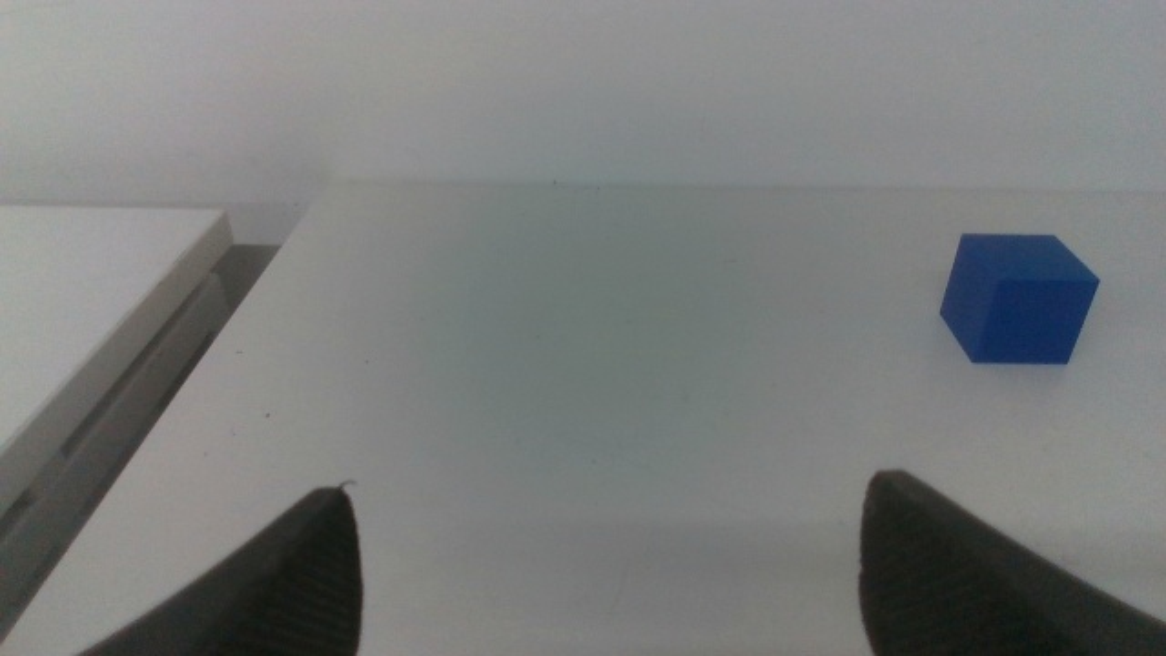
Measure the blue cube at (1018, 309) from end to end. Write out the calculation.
Real size ≈ 6.6 cm
Edges: (1017, 361), (1020, 235)
Size in pixels = √((1020 − 1017)² + (361 − 235)²) = 126 px
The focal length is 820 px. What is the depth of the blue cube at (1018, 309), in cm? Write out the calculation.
Distance from the camera = focal length × real size ÷ size in pixels = 820 × 6.6 ÷ 126 = 43.0 cm
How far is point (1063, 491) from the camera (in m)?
0.351
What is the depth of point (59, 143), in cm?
59.7
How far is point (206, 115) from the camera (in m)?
0.587
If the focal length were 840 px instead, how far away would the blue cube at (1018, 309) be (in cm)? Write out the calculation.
Distance from the camera = focal length × real size ÷ size in pixels = 840 × 6.6 ÷ 126 = 44.0 cm
